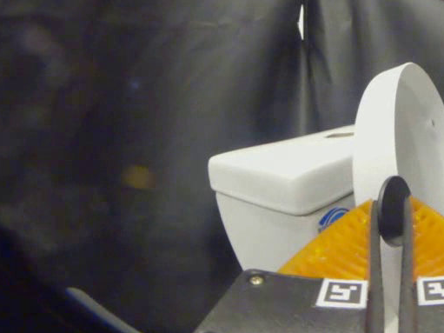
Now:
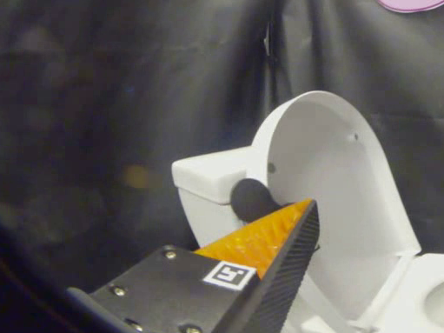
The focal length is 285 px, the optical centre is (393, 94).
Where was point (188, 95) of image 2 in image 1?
[216, 77]
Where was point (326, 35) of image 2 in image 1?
[366, 20]
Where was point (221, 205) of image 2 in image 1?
[308, 213]
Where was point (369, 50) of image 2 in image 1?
[414, 37]
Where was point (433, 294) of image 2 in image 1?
out of view
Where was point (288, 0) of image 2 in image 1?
out of view
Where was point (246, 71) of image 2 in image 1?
[282, 54]
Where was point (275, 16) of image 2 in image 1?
out of view
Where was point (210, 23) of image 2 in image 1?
out of view
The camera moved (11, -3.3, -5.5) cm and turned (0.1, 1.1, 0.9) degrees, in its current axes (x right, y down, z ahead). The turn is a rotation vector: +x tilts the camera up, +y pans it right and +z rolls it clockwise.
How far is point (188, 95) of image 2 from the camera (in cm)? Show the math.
Same point in image 1: (216, 77)
Lens distortion: too large to triangulate
Depth ≈ 50.8 cm
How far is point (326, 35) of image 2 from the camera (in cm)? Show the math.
Same point in image 1: (366, 20)
Lens distortion: too large to triangulate
Depth ≈ 84.2 cm
